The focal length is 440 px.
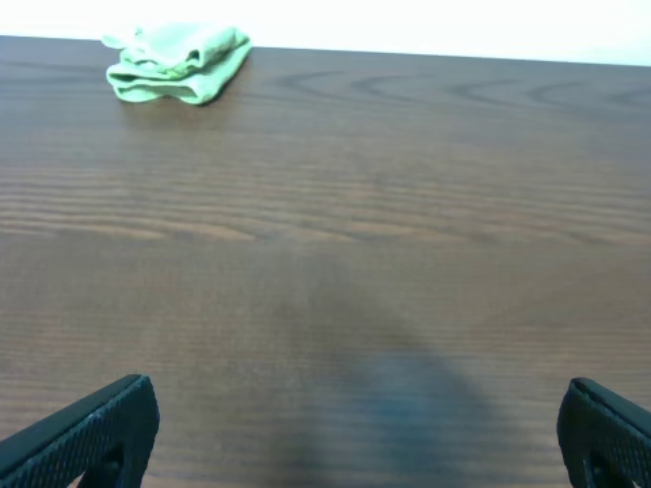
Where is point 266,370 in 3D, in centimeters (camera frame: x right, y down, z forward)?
(-3.3, 7.1, 24.9)

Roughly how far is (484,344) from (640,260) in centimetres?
15.6

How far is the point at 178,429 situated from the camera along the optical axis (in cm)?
22.7

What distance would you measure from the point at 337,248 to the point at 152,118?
246mm

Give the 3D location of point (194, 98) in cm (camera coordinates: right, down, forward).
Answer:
(-13.0, -14.6, 45.0)

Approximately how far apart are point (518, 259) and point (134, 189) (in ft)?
0.989

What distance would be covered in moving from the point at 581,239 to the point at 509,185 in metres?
0.077

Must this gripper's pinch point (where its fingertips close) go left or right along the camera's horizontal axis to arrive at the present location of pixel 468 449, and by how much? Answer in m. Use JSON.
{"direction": "right", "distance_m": 0.068}

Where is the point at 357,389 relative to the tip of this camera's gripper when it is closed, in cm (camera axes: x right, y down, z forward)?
(1.2, 4.6, 14.6)

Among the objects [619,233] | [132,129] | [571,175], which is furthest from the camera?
[132,129]

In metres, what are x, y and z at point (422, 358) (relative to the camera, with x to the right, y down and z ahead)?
(0.057, 0.067, 0.255)

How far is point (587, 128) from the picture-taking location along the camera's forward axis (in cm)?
44.8

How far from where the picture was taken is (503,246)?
1.057ft

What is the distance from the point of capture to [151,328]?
26.9 centimetres

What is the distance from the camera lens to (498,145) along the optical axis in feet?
1.376

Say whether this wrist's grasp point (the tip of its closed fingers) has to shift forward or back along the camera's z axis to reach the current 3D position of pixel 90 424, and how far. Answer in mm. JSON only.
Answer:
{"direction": "back", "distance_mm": 19}

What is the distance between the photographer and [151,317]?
0.274 m

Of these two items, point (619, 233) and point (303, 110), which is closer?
point (619, 233)

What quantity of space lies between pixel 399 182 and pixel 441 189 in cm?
3.6

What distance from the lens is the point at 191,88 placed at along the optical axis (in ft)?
1.451

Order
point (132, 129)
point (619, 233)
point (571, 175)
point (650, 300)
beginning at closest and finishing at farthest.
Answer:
point (650, 300), point (619, 233), point (571, 175), point (132, 129)

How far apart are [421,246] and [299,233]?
90 millimetres

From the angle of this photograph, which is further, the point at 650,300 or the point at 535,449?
the point at 650,300

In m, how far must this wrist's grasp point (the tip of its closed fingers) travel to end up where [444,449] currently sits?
0.153

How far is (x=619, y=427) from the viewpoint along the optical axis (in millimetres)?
71

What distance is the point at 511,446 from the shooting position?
219mm

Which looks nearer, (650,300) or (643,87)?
(650,300)
